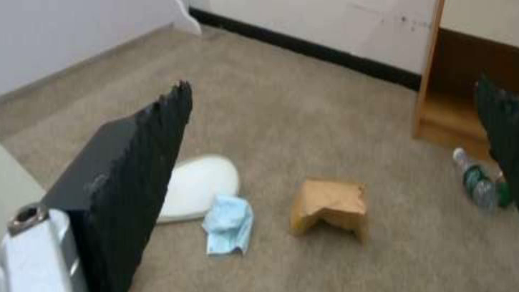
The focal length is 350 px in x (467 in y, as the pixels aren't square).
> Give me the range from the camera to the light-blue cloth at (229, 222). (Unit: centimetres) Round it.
It's about 69 centimetres away.
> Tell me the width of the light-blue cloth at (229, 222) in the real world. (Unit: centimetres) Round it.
10 centimetres, roughly.
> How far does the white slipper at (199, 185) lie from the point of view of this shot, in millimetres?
Maybe 751 millimetres.
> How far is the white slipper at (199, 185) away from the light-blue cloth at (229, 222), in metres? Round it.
The distance is about 0.11 metres.
